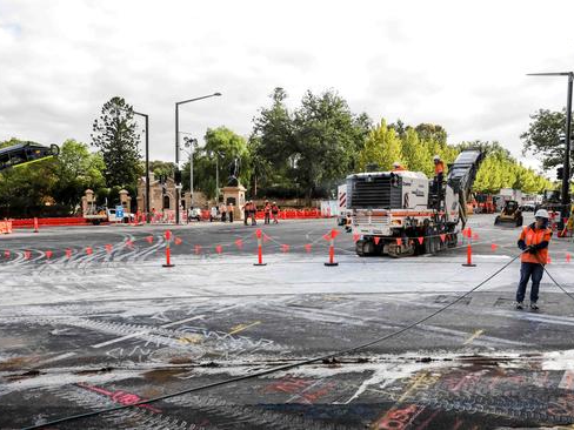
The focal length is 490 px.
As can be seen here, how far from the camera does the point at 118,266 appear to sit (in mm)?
14318

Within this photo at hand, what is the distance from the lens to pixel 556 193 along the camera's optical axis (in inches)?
1996

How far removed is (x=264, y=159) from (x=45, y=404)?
58040mm

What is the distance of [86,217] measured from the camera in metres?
41.8

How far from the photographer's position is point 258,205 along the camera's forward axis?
2470 inches

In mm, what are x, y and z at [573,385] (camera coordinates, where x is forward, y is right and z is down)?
(4811, 2832, 1691)

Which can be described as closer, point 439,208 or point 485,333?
point 485,333

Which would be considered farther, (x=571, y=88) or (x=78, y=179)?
(x=78, y=179)

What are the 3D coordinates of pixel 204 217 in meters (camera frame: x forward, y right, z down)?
(45.56, -7.71, 0.27)

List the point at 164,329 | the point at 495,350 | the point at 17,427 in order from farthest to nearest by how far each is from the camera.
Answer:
the point at 164,329, the point at 495,350, the point at 17,427

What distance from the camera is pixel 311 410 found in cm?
430

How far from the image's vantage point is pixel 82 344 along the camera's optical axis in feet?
20.9

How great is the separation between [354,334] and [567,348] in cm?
265

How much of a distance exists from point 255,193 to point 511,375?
65.0 meters

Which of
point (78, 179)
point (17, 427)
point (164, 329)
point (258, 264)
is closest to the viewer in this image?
point (17, 427)

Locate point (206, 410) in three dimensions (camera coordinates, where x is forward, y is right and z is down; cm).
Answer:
(432, -71, 173)

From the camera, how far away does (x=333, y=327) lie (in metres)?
7.14

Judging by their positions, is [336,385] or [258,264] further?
[258,264]

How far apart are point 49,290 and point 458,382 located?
28.6 ft

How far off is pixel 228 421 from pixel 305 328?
3070 millimetres

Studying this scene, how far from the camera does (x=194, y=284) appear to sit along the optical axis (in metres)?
10.9

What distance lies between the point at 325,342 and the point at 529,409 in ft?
8.72

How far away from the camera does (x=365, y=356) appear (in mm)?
5771
